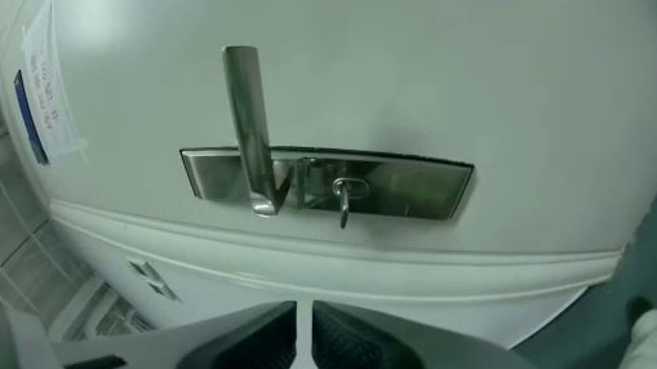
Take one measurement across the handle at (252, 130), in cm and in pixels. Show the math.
True size ≈ 2.0 cm
Endpoints: (236, 134), (267, 127)
Apparent size = sqrt((267 - 236)^2 + (134 - 127)^2) = 32 px
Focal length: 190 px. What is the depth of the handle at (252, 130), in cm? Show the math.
Distance = focal length * true size / apparent size = 190 * 2.0 / 32 = 11.9 cm
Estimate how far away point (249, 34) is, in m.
0.128
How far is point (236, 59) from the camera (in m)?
0.088
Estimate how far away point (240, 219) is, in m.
0.257
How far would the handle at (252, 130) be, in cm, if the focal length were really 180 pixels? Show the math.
Distance = focal length * true size / apparent size = 180 * 2.0 / 32 = 11.2 cm
